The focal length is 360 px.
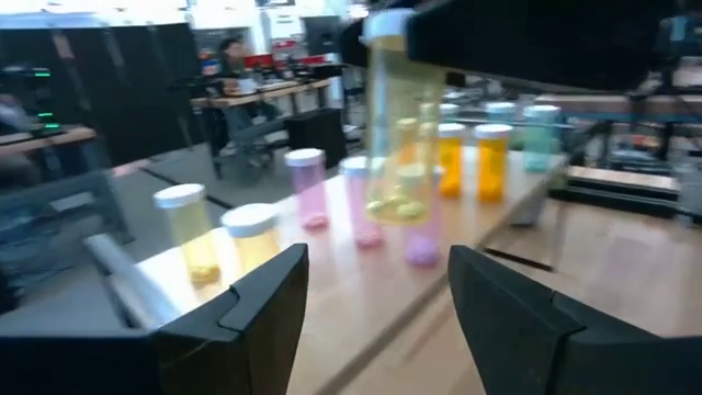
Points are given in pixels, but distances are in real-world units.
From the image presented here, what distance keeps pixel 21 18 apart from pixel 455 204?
467.2cm

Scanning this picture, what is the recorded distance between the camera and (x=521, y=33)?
0.309 feet

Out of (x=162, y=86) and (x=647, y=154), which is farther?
(x=162, y=86)

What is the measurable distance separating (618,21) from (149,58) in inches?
189.08

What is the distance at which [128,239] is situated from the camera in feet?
8.524

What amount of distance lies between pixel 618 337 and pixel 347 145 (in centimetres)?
413.7

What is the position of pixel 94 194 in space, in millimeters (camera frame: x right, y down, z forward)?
(-1888, -43, 2569)

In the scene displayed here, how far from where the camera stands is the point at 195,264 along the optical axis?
9.38 inches

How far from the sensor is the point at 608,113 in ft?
4.531

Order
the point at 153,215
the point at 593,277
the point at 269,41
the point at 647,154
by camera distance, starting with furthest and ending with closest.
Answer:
the point at 269,41, the point at 153,215, the point at 647,154, the point at 593,277

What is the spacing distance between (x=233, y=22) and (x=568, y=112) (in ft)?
13.764

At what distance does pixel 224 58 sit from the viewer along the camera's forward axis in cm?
355.4

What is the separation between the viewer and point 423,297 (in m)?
0.198

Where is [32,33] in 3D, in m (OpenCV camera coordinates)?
(-3.038, -1.582, 3.335)

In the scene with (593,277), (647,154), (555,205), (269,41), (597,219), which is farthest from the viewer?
(269,41)

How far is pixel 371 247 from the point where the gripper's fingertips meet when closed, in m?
0.143

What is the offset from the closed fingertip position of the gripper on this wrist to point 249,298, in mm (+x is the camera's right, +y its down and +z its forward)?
(-30, 0, -41)

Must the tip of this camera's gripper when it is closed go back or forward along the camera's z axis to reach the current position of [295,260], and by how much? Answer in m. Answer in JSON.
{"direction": "back", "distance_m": 0.019}

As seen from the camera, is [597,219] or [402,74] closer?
[402,74]

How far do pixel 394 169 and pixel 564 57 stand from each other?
2.13 inches

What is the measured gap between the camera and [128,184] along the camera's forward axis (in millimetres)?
3906

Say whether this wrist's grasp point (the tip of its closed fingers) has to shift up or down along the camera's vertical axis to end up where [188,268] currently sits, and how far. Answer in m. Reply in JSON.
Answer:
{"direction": "down", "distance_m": 0.027}

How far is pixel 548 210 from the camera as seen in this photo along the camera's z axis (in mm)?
585

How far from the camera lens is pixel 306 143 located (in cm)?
342.1

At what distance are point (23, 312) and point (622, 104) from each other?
3.057 metres

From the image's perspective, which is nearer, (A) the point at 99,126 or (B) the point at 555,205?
(B) the point at 555,205

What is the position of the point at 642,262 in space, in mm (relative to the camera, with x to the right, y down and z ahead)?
(354, 76, 430)
